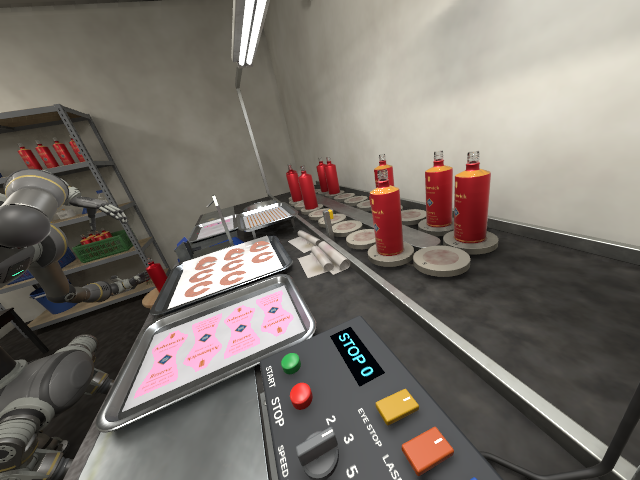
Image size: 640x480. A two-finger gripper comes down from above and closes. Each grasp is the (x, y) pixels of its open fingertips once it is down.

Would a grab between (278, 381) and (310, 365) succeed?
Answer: No

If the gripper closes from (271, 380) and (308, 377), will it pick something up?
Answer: No

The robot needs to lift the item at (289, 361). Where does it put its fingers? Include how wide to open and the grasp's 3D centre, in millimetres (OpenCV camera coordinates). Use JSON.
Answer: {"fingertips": [[276, 373], [307, 357]], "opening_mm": 50, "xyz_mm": [-42, 189, 351]}

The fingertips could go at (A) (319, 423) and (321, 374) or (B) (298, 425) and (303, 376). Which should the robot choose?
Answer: B

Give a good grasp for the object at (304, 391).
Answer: [[283, 408], [319, 388]]

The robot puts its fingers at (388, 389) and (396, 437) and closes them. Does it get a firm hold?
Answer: Yes

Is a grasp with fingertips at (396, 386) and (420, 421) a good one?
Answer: Yes

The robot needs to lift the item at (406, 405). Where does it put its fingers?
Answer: [[385, 390], [411, 428]]

